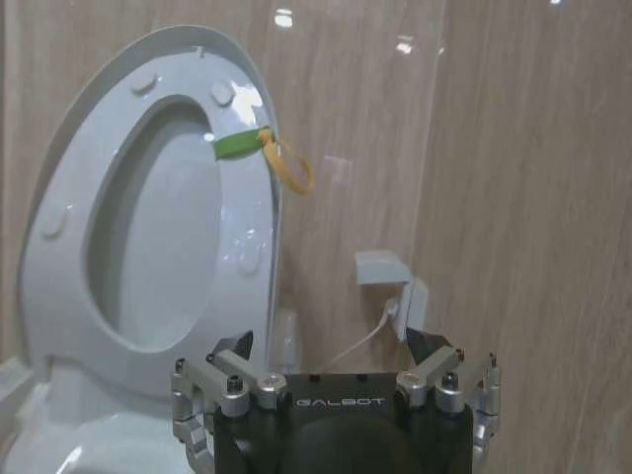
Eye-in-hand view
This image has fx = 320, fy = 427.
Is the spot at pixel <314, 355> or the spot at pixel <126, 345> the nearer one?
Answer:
spot at pixel <126, 345>
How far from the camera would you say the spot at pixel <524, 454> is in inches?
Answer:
13.4
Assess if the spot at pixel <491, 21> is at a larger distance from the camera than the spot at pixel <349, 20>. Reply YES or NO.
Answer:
NO
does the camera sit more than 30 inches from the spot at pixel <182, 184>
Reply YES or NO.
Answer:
NO
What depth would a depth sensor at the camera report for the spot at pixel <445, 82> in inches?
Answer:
28.2
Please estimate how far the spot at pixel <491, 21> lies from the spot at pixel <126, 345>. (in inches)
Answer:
27.7
